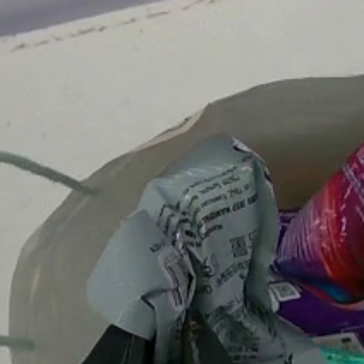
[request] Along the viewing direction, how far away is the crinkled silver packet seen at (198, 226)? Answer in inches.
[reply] ~5.7 inches
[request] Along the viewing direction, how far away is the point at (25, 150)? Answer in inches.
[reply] ~24.8 inches
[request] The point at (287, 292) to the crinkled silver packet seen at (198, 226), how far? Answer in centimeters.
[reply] ~17.9 centimeters
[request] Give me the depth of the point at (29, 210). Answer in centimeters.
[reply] ~60.5 centimeters
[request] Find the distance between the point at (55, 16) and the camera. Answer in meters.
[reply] ~0.667 meters
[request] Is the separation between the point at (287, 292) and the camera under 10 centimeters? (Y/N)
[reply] N
